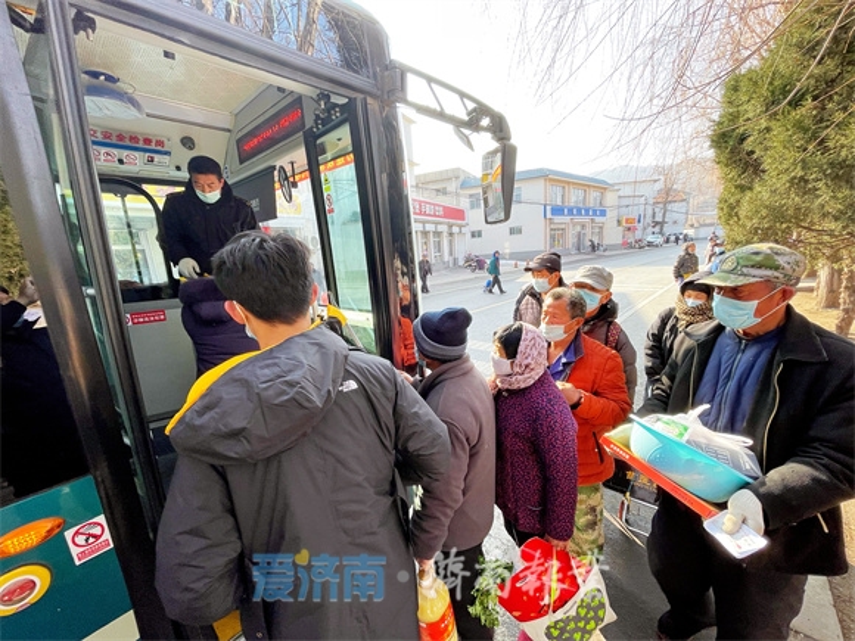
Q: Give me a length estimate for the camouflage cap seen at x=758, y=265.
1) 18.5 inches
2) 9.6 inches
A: 2
